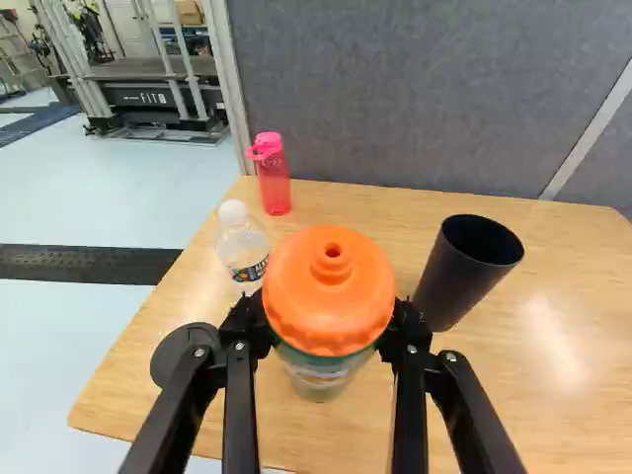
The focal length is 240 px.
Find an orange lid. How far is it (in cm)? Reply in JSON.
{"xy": [328, 296], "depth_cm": 10.4}
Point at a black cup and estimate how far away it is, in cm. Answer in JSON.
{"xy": [477, 251], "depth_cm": 31.6}
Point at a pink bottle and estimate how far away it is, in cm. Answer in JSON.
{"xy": [267, 153], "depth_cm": 44.0}
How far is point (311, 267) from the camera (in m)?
0.107
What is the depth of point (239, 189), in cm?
65.8
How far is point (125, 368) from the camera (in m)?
0.308
